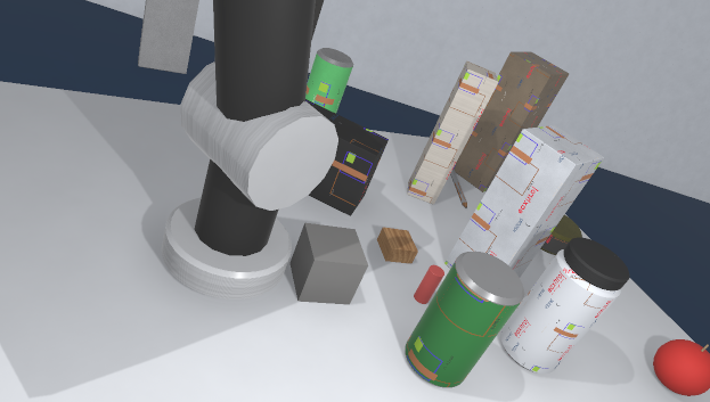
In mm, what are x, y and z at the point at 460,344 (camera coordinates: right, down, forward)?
(93, 126, 462)

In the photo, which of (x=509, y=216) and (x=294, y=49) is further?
(x=509, y=216)

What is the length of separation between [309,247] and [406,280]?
14.9cm

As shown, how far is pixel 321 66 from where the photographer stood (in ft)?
2.409

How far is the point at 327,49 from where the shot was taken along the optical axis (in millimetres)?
754

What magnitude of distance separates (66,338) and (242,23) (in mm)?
271

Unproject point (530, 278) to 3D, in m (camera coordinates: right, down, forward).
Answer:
(0.236, 0.104, 0.711)

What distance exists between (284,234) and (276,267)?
2.02 inches

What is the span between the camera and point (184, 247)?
48.4 centimetres

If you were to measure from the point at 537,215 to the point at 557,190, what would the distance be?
36 millimetres

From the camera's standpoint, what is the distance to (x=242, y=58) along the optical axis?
383 mm

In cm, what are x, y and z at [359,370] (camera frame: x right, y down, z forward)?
(0.4, 15.5, 48.2)

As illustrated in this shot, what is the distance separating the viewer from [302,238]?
1.775 ft

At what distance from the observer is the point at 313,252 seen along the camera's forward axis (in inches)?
20.00

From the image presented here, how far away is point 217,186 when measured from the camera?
464 mm

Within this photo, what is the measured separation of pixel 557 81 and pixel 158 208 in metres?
0.594

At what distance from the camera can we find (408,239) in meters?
0.647

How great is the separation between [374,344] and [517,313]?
162 millimetres

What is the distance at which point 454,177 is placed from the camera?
0.868 m
